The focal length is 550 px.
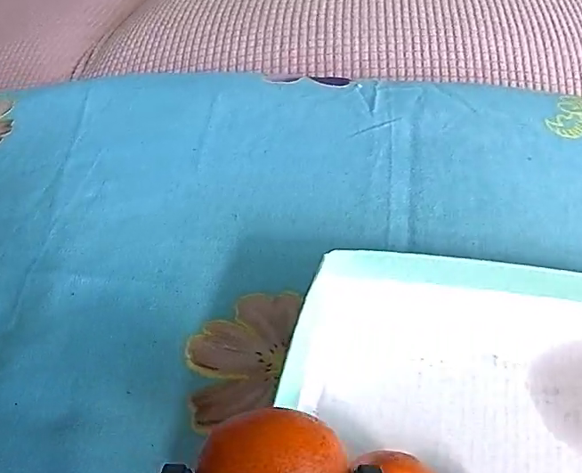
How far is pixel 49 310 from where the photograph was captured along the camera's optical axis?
234 millimetres

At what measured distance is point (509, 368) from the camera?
0.623 ft

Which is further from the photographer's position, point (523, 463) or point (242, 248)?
point (242, 248)

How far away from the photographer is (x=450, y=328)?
204mm

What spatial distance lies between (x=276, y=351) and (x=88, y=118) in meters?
0.218

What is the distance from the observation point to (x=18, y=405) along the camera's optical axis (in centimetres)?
20.0

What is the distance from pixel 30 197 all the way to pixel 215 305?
0.146m

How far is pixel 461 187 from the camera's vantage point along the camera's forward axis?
262 millimetres

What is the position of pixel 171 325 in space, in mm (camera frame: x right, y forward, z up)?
(-50, 223, -37)

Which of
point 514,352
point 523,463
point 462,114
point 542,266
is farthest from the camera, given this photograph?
point 462,114

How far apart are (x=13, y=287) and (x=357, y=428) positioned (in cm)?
18.0

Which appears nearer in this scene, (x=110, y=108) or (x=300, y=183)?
(x=300, y=183)

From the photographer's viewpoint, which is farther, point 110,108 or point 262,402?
point 110,108

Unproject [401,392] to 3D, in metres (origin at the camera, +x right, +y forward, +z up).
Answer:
(0.040, 0.188, -0.055)

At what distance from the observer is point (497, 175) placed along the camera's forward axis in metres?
0.267

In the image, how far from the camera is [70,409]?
0.197m

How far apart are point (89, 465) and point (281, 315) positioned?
97 mm

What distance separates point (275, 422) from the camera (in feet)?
0.363

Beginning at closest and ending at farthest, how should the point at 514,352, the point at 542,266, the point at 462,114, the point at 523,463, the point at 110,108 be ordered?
the point at 523,463, the point at 514,352, the point at 542,266, the point at 462,114, the point at 110,108

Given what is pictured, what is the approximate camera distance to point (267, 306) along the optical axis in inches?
8.87

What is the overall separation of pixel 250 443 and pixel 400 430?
8.8 cm

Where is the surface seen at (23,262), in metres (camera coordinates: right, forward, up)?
(-0.137, 0.257, -0.009)

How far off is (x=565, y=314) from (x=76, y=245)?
22.7 centimetres
